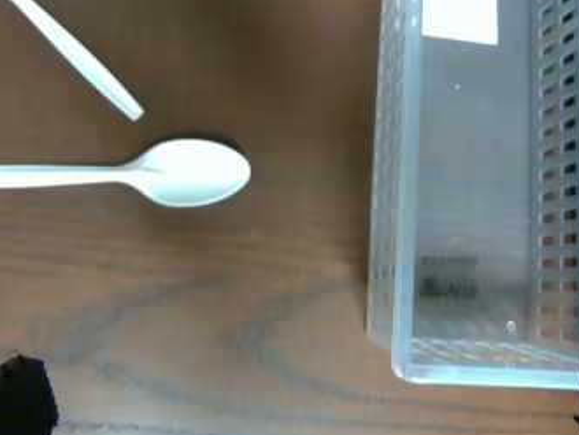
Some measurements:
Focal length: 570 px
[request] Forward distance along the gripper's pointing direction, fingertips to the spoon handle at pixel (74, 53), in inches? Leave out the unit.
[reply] 9.8
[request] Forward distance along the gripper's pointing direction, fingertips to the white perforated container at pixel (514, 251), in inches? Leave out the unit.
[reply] 9.0
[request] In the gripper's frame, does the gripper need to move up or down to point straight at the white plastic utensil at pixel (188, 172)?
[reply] down
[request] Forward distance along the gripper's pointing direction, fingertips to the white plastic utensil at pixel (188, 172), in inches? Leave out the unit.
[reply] 8.5
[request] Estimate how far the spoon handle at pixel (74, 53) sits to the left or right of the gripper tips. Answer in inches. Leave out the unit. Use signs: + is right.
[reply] -5.2
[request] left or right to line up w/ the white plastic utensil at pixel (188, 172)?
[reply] left
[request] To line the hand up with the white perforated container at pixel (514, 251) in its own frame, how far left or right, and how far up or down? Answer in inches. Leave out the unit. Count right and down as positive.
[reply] +4.9, +4.6
